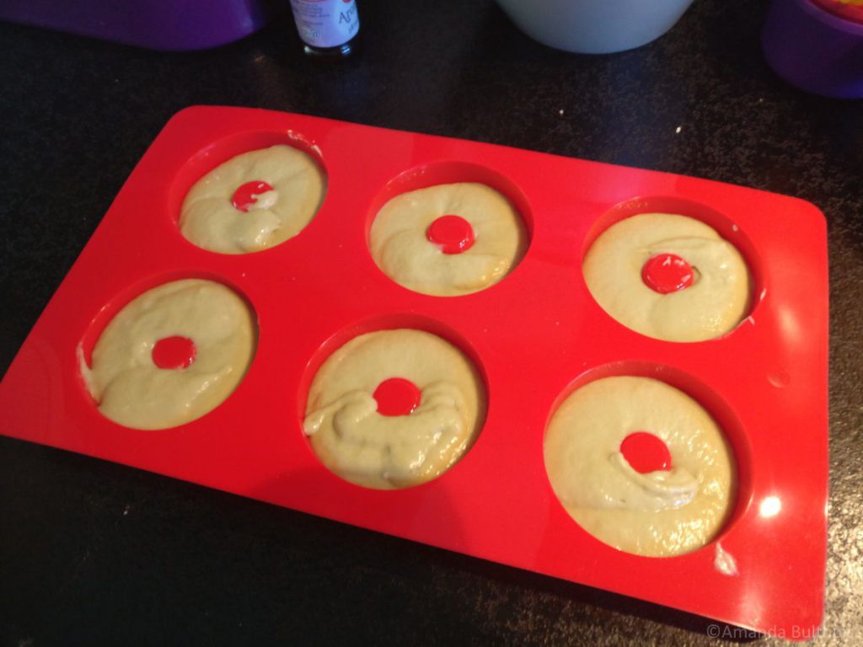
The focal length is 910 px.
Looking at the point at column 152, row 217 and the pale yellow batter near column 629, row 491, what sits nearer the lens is the pale yellow batter near column 629, row 491.
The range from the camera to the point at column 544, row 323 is 330 millimeters.
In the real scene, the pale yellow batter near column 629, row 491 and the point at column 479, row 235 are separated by 122 millimeters, point to point.
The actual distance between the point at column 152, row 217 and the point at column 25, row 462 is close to 108 millimeters.
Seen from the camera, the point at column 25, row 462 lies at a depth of 339 millimeters.
